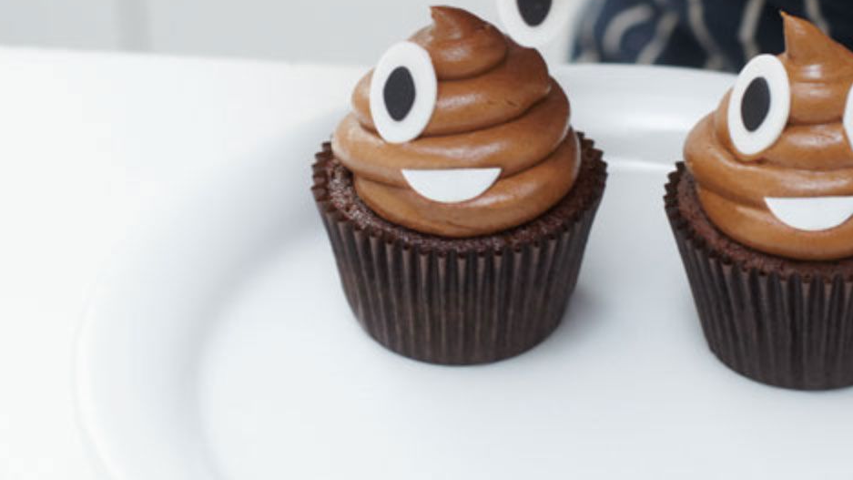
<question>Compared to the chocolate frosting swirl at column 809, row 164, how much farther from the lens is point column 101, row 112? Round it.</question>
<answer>4 in</answer>
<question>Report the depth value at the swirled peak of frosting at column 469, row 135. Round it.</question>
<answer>19 in</answer>
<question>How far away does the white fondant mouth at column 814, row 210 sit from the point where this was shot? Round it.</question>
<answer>18 in</answer>
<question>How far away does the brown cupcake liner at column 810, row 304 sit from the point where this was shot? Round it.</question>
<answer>19 in</answer>
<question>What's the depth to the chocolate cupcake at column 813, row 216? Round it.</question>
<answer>18 in</answer>
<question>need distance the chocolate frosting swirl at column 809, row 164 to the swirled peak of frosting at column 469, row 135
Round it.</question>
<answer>3 in</answer>
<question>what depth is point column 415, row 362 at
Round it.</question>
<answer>19 in</answer>
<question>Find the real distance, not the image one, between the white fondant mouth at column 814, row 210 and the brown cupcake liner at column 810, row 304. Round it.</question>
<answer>1 in</answer>
